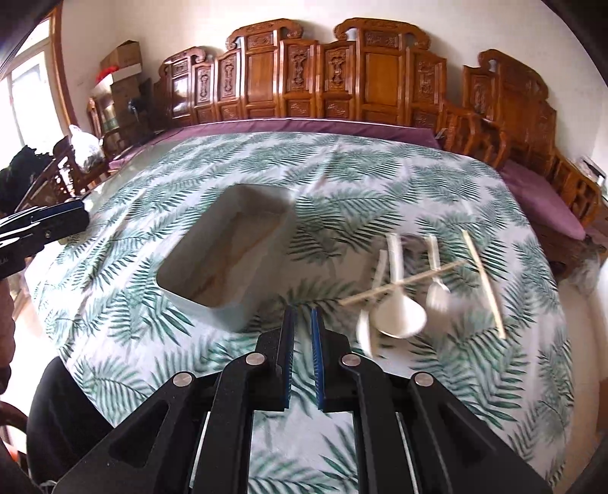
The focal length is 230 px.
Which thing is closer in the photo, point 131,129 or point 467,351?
point 467,351

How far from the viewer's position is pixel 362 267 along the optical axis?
0.295m

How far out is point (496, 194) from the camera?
40.7 centimetres

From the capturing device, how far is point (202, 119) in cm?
135.8

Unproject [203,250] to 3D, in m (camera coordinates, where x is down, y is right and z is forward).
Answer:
(-0.008, -0.144, 0.319)

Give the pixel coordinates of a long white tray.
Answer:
(213, 304)

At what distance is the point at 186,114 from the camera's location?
53.68 inches

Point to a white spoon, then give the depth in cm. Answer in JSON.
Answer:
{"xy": [399, 312], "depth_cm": 24.0}

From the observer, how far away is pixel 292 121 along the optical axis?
1105 mm

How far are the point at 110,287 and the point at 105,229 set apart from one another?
0.221m

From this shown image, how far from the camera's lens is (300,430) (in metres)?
0.172

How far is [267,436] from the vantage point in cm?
16.8

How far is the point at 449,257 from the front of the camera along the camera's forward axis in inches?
11.61

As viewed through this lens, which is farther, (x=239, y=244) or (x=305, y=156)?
(x=305, y=156)

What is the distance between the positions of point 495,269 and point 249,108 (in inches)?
58.76

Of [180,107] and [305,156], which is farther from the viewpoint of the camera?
[180,107]

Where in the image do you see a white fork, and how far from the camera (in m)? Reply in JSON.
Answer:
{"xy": [437, 293], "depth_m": 0.237}

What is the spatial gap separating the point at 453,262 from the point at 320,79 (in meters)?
1.232

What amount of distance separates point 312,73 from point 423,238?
3.983 ft

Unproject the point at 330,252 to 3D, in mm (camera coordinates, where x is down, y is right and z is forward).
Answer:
(-6, 37, 316)
